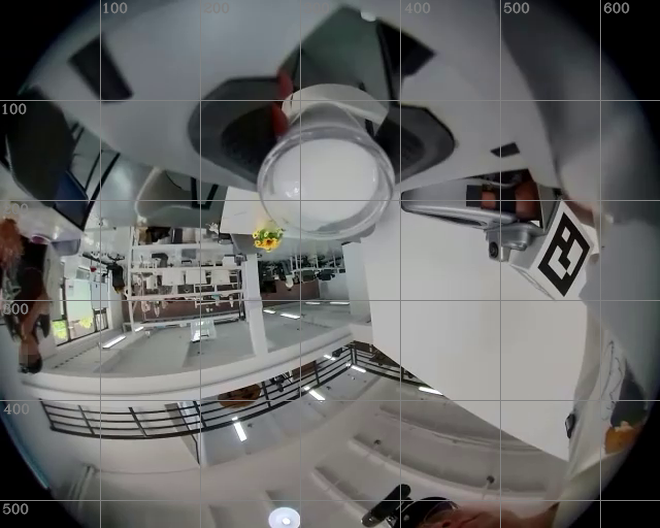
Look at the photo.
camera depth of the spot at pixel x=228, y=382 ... 2.0 m.
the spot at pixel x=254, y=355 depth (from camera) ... 2.5 m.
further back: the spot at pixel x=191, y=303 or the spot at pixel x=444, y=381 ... The spot at pixel x=191, y=303.
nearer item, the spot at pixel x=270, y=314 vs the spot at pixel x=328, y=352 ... The spot at pixel x=328, y=352.
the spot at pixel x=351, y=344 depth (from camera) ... 4.2 m.
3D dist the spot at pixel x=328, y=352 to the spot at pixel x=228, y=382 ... 2.2 m.
